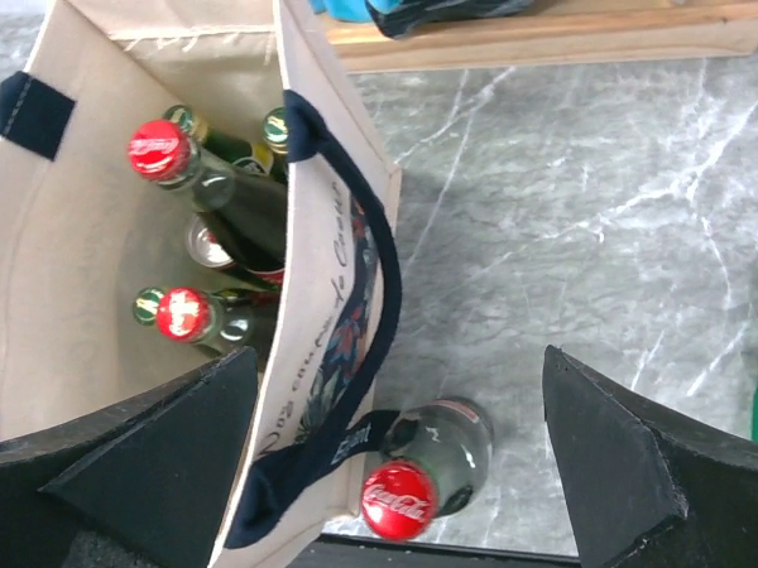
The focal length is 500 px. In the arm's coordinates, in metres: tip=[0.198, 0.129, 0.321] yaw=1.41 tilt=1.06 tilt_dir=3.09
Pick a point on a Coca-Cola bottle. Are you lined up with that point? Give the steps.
Coca-Cola bottle: at (439, 444)
Going straight down, the gripper lands at: (473, 381)
Error right in the image ≈ -0.002 m
Error up in the image ≈ -0.034 m
Image right, in the arm's axes = (cos(yaw), sin(yaw)) = (cos(1.41), sin(1.41)) = (0.160, 0.987)
Image up, in the arm's axes = (-sin(yaw), cos(yaw)) = (-0.987, 0.160)
Move = error right * image right + error up * image up = -0.002 * (0.160, 0.987) + (-0.034) * (-0.987, 0.160) = (0.033, -0.007) m
New position = tip + move = (0.198, 0.129) + (0.033, -0.007) = (0.231, 0.122) m
Distance to move = sqrt(0.033^2 + (-0.007)^2) = 0.034 m
Lined up (within 0.02 m)? 0.034 >= 0.02, so no
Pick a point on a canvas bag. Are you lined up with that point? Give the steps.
Canvas bag: at (91, 234)
Going straight down, the gripper lands at: (473, 381)
Error right in the image ≈ -0.237 m
Error up in the image ≈ 0.091 m
Image right, in the arm's axes = (cos(yaw), sin(yaw)) = (cos(1.41), sin(1.41)) = (0.160, 0.987)
Image up, in the arm's axes = (-sin(yaw), cos(yaw)) = (-0.987, 0.160)
Move = error right * image right + error up * image up = -0.237 * (0.160, 0.987) + 0.091 * (-0.987, 0.160) = (-0.128, -0.219) m
New position = tip + move = (0.198, 0.129) + (-0.128, -0.219) = (0.070, -0.090) m
Distance to move = sqrt((-0.128)^2 + (-0.219)^2) = 0.254 m
Lined up (within 0.02 m)? 0.254 >= 0.02, so no
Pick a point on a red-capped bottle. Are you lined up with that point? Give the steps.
Red-capped bottle: at (240, 205)
Going straight down, the gripper lands at: (473, 381)
Error right in the image ≈ -0.105 m
Error up in the image ≈ 0.088 m
Image right, in the arm's axes = (cos(yaw), sin(yaw)) = (cos(1.41), sin(1.41)) = (0.160, 0.987)
Image up, in the arm's axes = (-sin(yaw), cos(yaw)) = (-0.987, 0.160)
Move = error right * image right + error up * image up = -0.105 * (0.160, 0.987) + 0.088 * (-0.987, 0.160) = (-0.104, -0.090) m
New position = tip + move = (0.198, 0.129) + (-0.104, -0.090) = (0.094, 0.039) m
Distance to move = sqrt((-0.104)^2 + (-0.090)^2) = 0.138 m
Lined up (within 0.02 m)? 0.138 >= 0.02, so no
